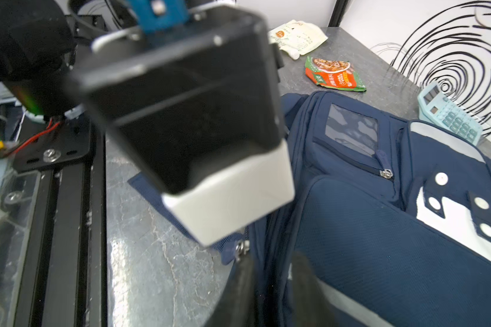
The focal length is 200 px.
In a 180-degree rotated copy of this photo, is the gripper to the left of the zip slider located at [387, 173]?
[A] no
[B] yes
[A]
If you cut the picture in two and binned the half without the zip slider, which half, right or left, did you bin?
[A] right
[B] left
[B]
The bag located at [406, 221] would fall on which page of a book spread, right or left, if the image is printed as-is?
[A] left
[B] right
[B]
